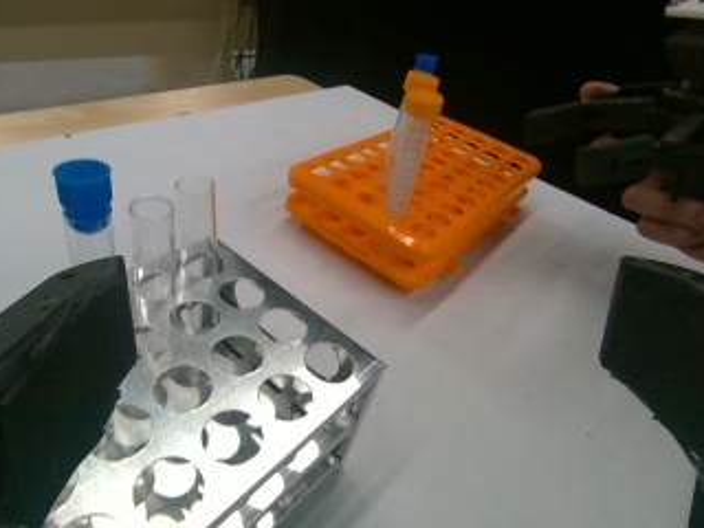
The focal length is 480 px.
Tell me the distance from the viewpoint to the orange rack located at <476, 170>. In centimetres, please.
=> It's roughly 41.2 centimetres from the lens.
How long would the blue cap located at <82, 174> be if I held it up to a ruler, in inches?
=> That's around 0.9 inches.
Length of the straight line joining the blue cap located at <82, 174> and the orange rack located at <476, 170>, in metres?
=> roughly 0.345 metres
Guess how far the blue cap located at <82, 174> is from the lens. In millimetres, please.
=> Roughly 142 millimetres from the viewpoint.
